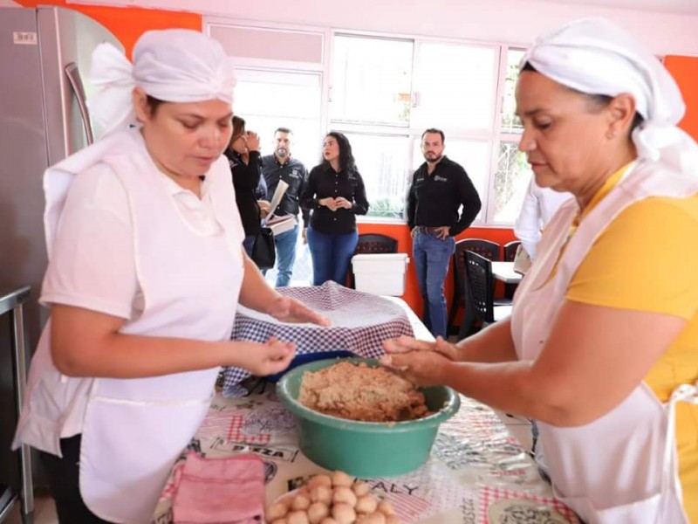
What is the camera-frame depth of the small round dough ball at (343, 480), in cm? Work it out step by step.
Edge pixels: (331, 479), (353, 479)
Real size across the line of sight ≈ 3.8 cm
Apparent size = 353 - 331 = 22 px
Focal length ≈ 520 px
Distance from the camera = focal length × real size / apparent size = 520 × 3.8 / 22 = 89.8 cm
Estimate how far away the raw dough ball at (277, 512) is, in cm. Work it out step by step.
Edge pixels: (265, 515), (287, 507)
Real size across the line of sight ≈ 3.7 cm
Apparent size = √((287 - 265)² + (515 - 507)²) = 23 px
Distance from the camera = focal length × real size / apparent size = 520 × 3.7 / 23 = 83.7 cm
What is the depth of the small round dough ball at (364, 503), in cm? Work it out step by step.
Edge pixels: (355, 506), (377, 506)
Real size across the line of sight ≈ 3.5 cm
Apparent size = 377 - 355 = 22 px
Distance from the camera = focal length × real size / apparent size = 520 × 3.5 / 22 = 82.7 cm
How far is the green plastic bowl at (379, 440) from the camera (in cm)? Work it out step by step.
Edge pixels: (276, 386), (432, 446)
Real size across the line of sight ≈ 30.5 cm
Apparent size = √((432 - 276)² + (446 - 386)²) = 167 px
Distance from the camera = focal length × real size / apparent size = 520 × 30.5 / 167 = 95.0 cm
